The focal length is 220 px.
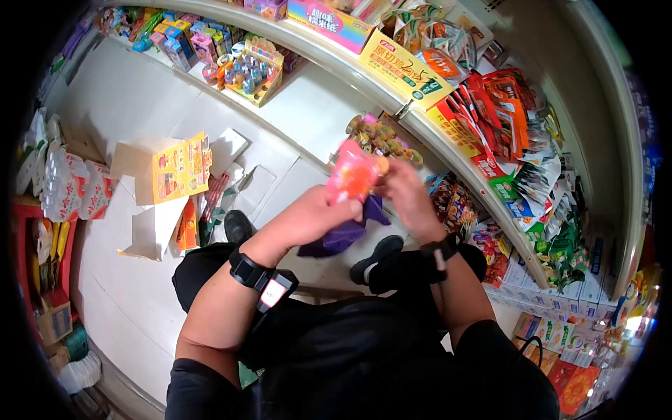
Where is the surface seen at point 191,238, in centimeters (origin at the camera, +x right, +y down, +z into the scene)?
(-57.9, 9.6, 68.6)

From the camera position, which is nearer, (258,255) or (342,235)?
(258,255)

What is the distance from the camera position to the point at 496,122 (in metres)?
0.220

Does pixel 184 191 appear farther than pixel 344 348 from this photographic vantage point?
Yes

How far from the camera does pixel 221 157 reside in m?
0.745

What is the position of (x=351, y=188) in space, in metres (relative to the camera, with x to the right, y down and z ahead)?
(0.014, -0.033, 0.273)

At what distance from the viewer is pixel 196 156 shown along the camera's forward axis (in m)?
0.622

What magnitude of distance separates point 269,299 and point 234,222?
0.563 metres

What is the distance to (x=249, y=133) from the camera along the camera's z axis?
0.826 m

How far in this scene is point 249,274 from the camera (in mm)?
257

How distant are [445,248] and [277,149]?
0.745 meters

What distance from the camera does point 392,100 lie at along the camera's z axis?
0.353 metres

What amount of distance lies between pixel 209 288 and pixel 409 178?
365mm

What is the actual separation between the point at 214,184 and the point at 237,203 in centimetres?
12.8

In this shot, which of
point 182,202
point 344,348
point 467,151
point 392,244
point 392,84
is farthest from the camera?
point 392,244

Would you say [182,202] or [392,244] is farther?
[392,244]

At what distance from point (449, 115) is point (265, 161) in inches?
27.87

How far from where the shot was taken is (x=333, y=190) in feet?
0.897

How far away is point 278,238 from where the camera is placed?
0.887 feet

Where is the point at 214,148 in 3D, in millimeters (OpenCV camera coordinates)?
(-521, -271, 748)

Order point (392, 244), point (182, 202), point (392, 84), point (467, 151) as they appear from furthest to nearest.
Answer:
point (392, 244), point (182, 202), point (467, 151), point (392, 84)

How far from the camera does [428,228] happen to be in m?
0.358

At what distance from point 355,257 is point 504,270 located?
749 mm
